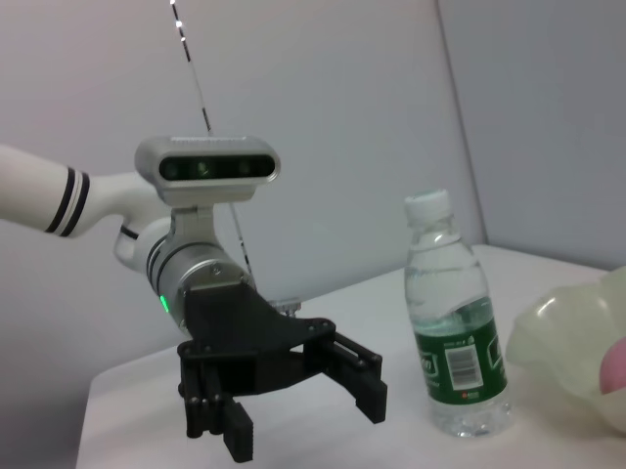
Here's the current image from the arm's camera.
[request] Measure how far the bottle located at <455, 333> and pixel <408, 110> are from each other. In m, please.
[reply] About 0.538 m.
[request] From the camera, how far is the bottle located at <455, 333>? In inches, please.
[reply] About 16.3 in.
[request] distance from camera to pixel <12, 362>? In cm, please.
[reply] About 76.2 cm.
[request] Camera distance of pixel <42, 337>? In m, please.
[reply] About 0.776 m.
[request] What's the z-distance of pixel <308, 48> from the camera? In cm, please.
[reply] About 83.7 cm.
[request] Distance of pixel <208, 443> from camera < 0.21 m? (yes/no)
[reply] No.
